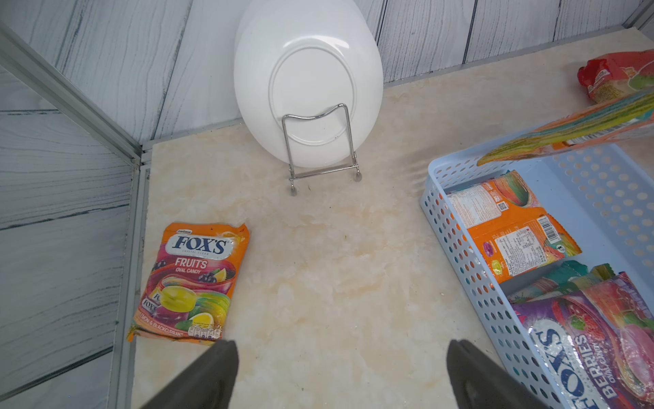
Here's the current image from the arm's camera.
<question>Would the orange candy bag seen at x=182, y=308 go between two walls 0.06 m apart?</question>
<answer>No.</answer>
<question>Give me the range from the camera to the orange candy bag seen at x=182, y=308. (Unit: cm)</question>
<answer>Somewhere near 29.8 cm.</answer>
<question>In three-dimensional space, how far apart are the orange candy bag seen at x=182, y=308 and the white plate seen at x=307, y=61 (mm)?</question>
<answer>I get 330 mm.</answer>
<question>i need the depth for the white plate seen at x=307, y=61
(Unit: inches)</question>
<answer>Approximately 10.6 in.</answer>
